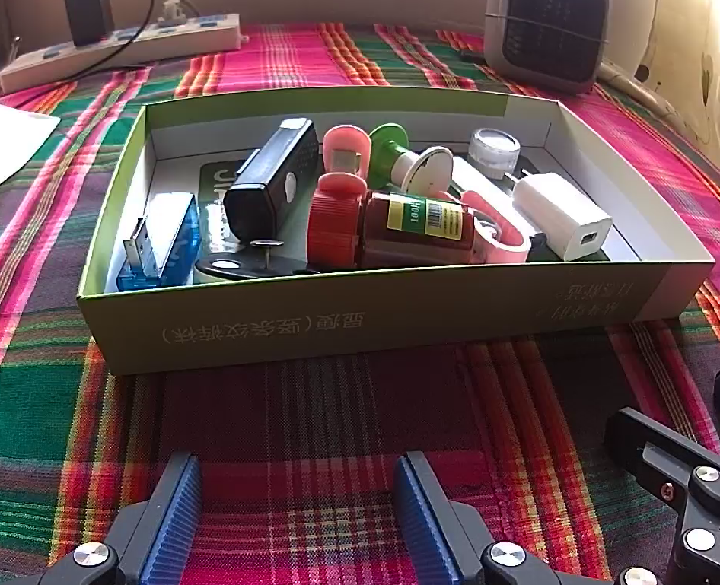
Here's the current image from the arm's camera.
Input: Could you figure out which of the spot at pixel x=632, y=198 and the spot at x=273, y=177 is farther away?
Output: The spot at pixel x=632, y=198.
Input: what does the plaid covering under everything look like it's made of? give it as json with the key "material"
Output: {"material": "fabric"}
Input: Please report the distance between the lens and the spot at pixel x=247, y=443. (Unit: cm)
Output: 12.7 cm.
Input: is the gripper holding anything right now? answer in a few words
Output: nothing, the jaws are empty
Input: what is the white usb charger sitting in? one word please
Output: box
